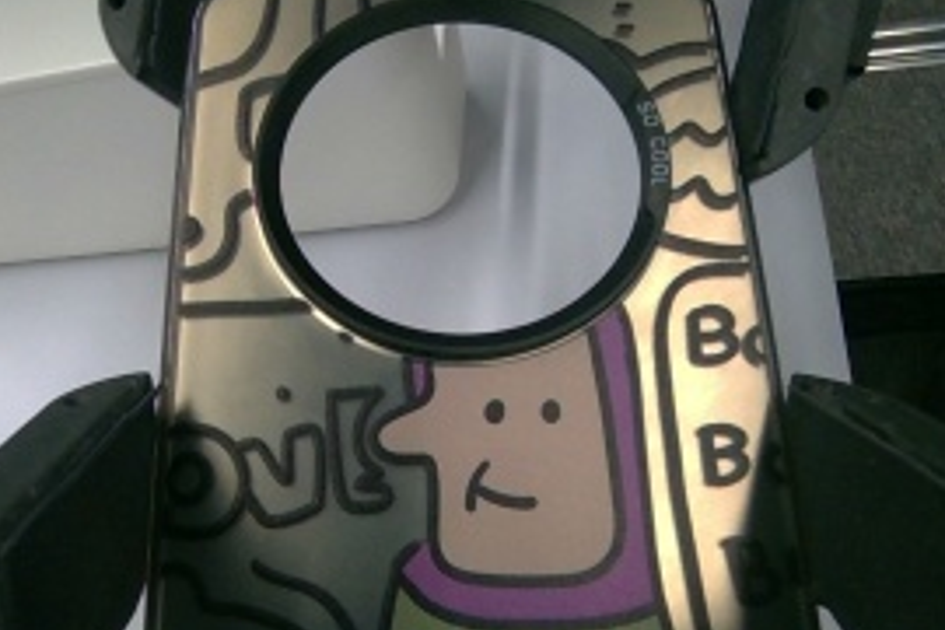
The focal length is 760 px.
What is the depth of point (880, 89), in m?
0.97
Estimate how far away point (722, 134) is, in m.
0.10
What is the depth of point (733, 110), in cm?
10.0
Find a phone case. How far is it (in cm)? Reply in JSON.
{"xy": [474, 600], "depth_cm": 8.1}
